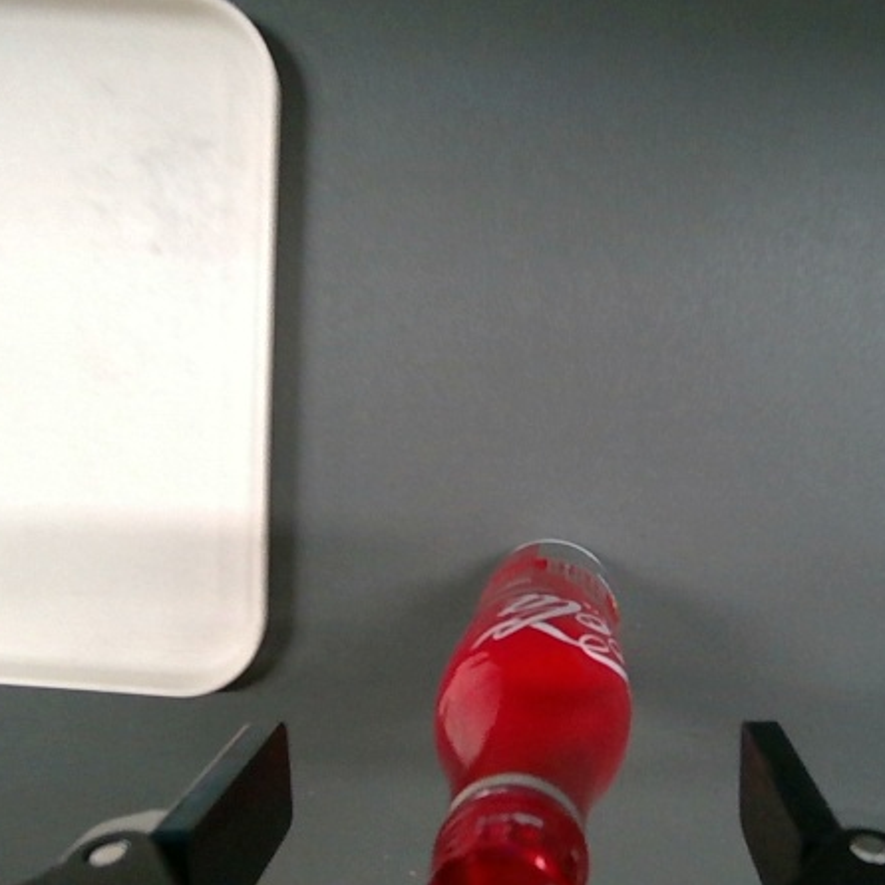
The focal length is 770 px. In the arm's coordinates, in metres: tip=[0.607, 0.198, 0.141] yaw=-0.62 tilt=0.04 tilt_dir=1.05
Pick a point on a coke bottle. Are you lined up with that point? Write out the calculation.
Coke bottle: at (528, 740)
Spot straight below the gripper: (506, 737)
Error right in the image ≈ 0.004 m
Error up in the image ≈ -0.003 m
Image right, in the arm's axes = (cos(yaw), sin(yaw)) = (cos(-0.62), sin(-0.62)) = (0.814, -0.581)
Image up, in the arm's axes = (-sin(yaw), cos(yaw)) = (0.581, 0.814)
Move = error right × image right + error up × image up = 0.004 × (0.814, -0.581) + (-0.003) × (0.581, 0.814) = (0.002, -0.005) m
Goal = tip + move = (0.607, 0.198) + (0.002, -0.005) = (0.609, 0.193) m
Length of the move = √(0.002² + (-0.005)²) = 0.005 m
Lined up (within 0.02 m)? 0.005 < 0.02, so yes
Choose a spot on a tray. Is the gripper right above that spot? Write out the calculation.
Tray: at (76, 335)
Spot straight below the gripper: (506, 737)
Error right in the image ≈ -0.179 m
Error up in the image ≈ 0.099 m
Image right, in the arm's axes = (cos(yaw), sin(yaw)) = (cos(-0.62), sin(-0.62)) = (0.814, -0.581)
Image up, in the arm's axes = (-sin(yaw), cos(yaw)) = (0.581, 0.814)
Move = error right × image right + error up × image up = -0.179 × (0.814, -0.581) + 0.099 × (0.581, 0.814) = (-0.088, 0.185) m
Goal = tip + move = (0.607, 0.198) + (-0.088, 0.185) = (0.519, 0.383) m
Length of the move = √((-0.088)² + 0.185²) = 0.205 m
Lined up (within 0.02 m)? 0.205 ≥ 0.02, so no
